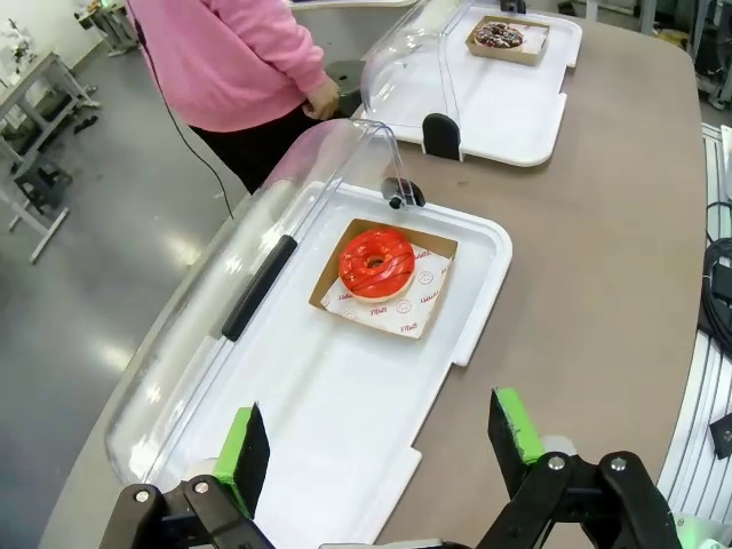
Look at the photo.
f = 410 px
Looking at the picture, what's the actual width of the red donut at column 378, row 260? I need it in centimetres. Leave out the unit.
8.8
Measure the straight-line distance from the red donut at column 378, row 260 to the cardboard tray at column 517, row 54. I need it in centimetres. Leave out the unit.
47.6
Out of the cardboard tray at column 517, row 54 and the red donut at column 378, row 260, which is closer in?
red donut
